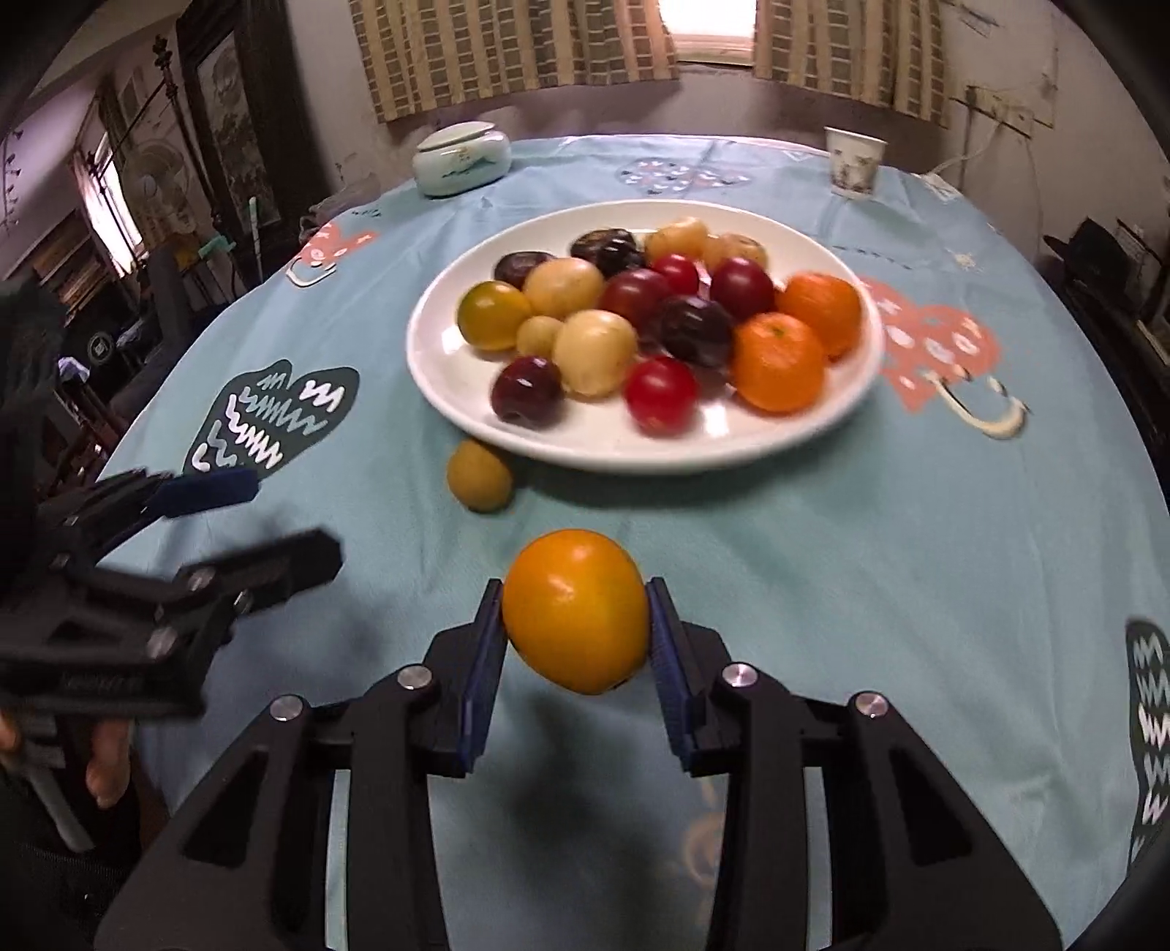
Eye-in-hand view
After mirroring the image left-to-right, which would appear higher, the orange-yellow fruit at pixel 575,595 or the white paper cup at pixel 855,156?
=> The white paper cup.
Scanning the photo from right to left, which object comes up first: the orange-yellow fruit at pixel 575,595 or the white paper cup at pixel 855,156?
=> The white paper cup.
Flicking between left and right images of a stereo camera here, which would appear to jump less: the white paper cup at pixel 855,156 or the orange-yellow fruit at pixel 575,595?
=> The white paper cup.
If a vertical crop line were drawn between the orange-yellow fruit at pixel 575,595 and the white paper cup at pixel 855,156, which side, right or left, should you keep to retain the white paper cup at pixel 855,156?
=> Right.
